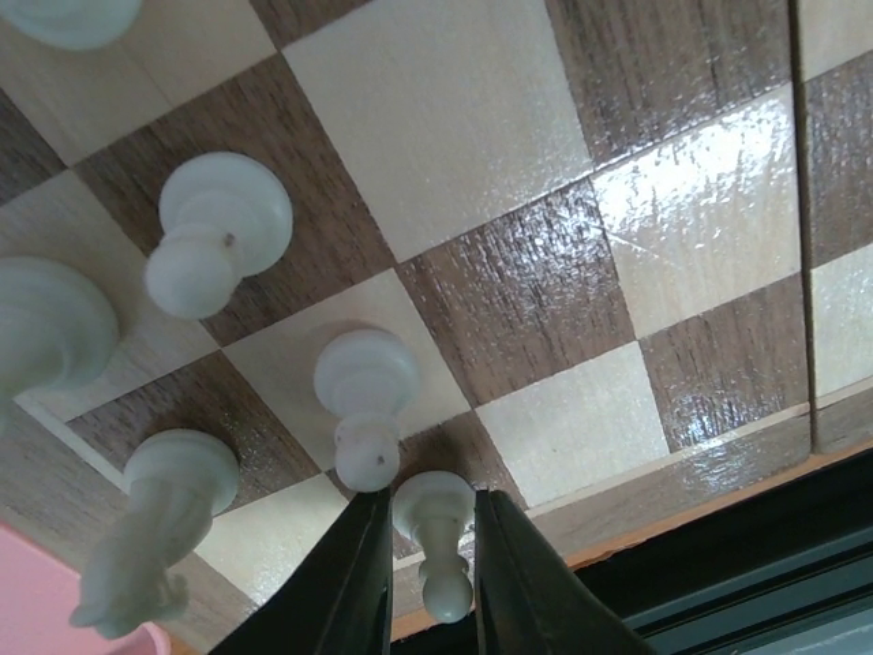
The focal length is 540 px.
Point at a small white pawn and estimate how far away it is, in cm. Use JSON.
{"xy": [225, 208], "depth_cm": 6.1}
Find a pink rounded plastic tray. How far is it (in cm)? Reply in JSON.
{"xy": [41, 587], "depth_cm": 13.4}
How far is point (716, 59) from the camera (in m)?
0.067
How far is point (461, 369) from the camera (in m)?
0.088
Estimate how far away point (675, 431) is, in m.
0.101
